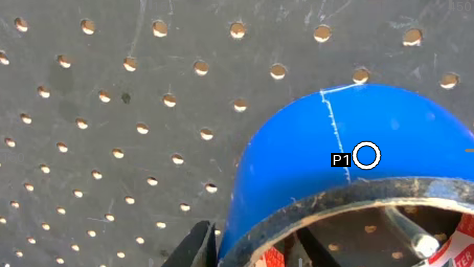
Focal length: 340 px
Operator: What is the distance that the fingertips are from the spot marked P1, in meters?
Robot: It measures 0.042m.
